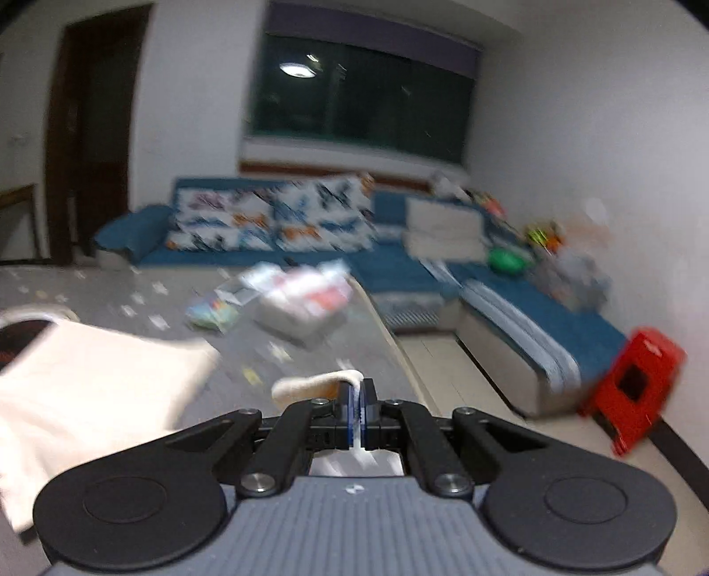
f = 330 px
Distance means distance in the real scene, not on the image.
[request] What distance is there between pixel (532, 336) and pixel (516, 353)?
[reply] 0.10 metres
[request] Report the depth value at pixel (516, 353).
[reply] 1.30 metres
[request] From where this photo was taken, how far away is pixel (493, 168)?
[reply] 2.52 metres
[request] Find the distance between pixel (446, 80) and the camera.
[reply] 2.52 metres
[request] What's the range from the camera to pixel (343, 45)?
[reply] 2.22 metres
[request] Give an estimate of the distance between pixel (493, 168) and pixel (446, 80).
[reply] 1.01 metres
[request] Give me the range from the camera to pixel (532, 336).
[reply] 1.26 metres
